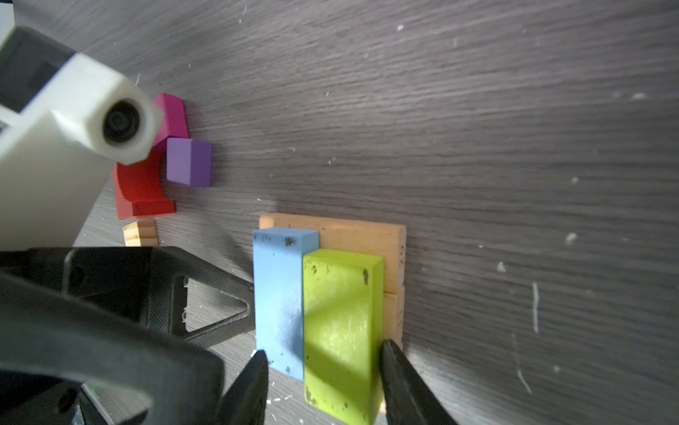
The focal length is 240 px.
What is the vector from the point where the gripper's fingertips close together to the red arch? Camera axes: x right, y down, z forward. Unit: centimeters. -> (-14.6, -6.7, 9.4)
